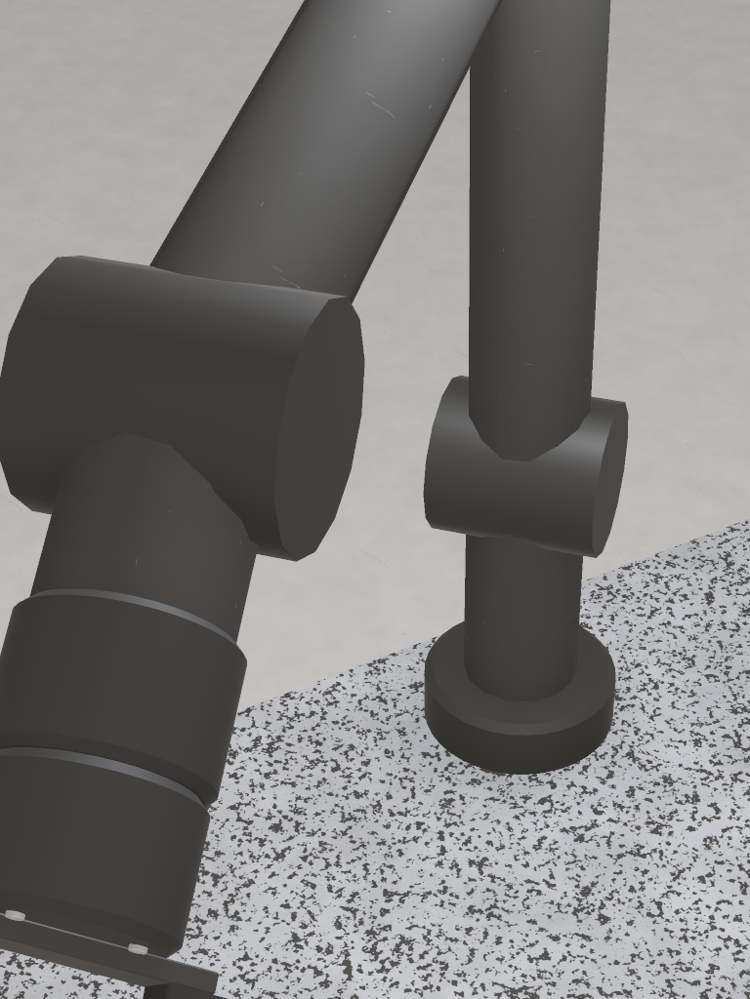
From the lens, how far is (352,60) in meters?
0.629

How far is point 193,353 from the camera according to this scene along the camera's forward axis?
0.549 meters

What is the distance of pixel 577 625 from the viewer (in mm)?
1040

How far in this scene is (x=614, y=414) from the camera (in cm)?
95.7

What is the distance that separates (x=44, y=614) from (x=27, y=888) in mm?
74

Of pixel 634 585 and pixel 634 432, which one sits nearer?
pixel 634 585

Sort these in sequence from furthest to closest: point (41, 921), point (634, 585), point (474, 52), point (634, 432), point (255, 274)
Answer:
1. point (634, 432)
2. point (634, 585)
3. point (474, 52)
4. point (255, 274)
5. point (41, 921)

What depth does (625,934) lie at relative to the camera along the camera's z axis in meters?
0.958

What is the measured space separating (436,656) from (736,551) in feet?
0.749

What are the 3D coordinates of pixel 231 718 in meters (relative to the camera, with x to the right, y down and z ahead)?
(-0.039, 0.059, 0.547)

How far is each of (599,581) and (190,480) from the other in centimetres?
65.6

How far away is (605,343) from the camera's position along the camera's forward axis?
296.4 cm

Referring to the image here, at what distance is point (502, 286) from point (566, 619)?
0.203 metres

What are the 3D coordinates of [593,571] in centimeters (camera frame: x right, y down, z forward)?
(27.2, 9.0, 252.5)

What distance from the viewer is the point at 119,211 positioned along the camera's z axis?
332.3 cm

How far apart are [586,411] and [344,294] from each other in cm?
36.6

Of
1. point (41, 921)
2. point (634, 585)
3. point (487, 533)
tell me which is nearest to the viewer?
point (41, 921)

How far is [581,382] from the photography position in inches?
36.84

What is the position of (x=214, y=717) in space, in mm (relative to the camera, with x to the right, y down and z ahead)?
(-42, 58, 535)

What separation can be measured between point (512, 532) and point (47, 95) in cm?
290.4

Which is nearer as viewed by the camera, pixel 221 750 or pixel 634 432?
pixel 221 750

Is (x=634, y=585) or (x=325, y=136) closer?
(x=325, y=136)

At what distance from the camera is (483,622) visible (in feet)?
3.347
